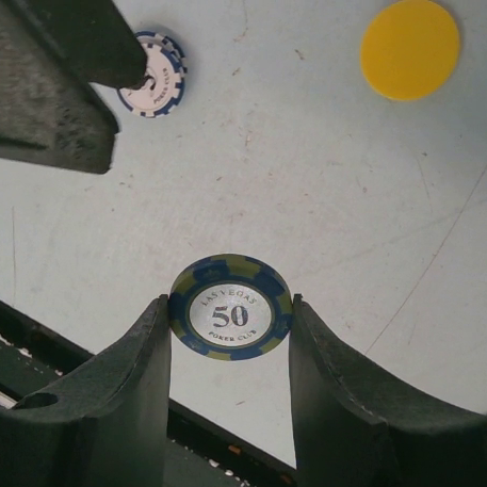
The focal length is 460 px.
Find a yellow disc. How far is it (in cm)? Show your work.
Position in the image: (410, 48)
Opposite edges: (360, 50), (460, 50)
Span in pixels = 460 - 360 = 100 px
Actual span: about 5.1 cm
Distance = focal length * actual span / span in pixels = 460 * 5.1 / 100 = 23.5 cm
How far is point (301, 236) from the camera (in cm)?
28.2
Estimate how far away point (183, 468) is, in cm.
34.2
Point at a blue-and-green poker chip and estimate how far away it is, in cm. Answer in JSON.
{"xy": [230, 307], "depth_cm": 14.1}
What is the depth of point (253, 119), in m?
0.271
